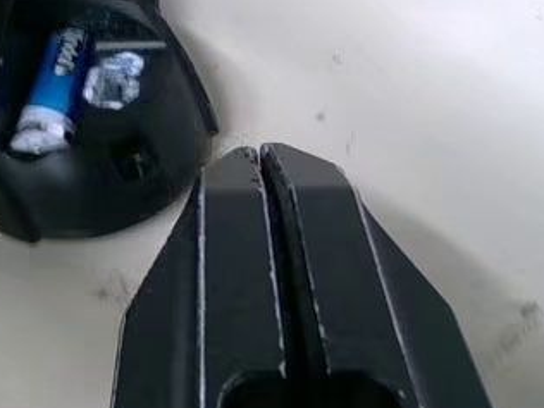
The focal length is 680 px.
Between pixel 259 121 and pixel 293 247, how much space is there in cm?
10.5

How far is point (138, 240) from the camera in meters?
0.153

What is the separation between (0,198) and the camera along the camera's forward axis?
0.458 ft

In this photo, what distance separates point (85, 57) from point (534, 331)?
0.109 meters

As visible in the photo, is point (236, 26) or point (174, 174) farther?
point (236, 26)

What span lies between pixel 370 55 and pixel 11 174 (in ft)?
0.339

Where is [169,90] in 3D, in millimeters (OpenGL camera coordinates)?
(-24, 26, -153)

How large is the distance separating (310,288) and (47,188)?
0.089 metres

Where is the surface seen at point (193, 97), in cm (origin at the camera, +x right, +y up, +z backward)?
(-1.9, 2.6, -16.0)

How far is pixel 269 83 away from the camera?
0.596 ft

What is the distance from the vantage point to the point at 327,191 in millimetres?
79

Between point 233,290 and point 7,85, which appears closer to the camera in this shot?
point 233,290

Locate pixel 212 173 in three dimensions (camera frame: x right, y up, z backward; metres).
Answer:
(-0.008, 0.004, -0.085)

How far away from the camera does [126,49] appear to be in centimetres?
15.2

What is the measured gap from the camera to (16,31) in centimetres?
14.7

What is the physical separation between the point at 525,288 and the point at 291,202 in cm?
8.5

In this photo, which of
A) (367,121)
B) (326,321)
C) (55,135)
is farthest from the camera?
(367,121)

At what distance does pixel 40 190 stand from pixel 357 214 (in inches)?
3.34

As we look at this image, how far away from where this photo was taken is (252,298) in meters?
0.065

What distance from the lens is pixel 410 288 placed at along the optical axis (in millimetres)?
70

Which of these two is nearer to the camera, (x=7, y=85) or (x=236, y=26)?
(x=7, y=85)

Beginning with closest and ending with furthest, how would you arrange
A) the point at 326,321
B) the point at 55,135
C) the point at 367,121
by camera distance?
the point at 326,321 → the point at 55,135 → the point at 367,121

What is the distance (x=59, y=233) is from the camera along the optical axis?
143 mm
